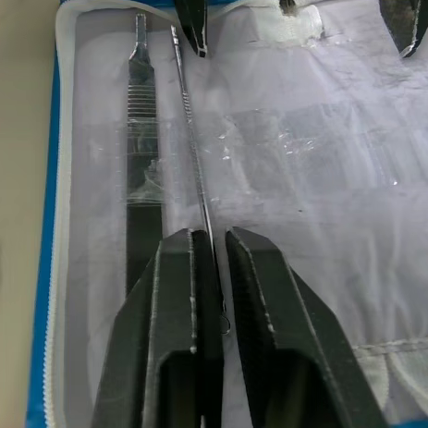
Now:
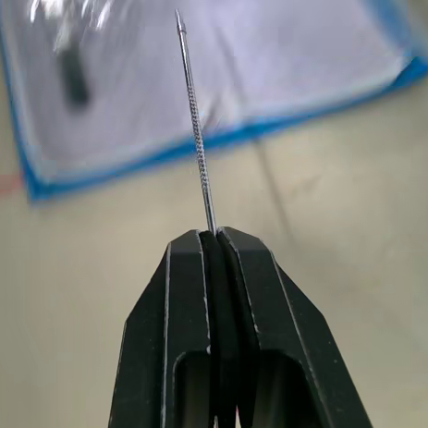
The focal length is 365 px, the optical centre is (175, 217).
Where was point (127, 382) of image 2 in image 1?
on the gripper
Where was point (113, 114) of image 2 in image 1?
hidden
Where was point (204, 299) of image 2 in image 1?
on the gripper
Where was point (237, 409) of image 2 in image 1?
on the gripper
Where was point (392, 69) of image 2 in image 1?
out of view
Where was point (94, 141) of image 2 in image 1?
hidden
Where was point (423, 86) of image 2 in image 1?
out of view
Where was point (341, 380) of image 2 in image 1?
on the gripper
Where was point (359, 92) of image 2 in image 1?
out of view
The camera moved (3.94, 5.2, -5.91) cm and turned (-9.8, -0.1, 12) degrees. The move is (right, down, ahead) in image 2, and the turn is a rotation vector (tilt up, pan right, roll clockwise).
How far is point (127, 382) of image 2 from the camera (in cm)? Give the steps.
Same point in image 1: it moves with the camera, so can't triangulate
Depth ≈ 5.5 cm
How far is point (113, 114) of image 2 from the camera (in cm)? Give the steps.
Same point in image 1: hidden, so can't triangulate
Depth ≈ 17.2 cm
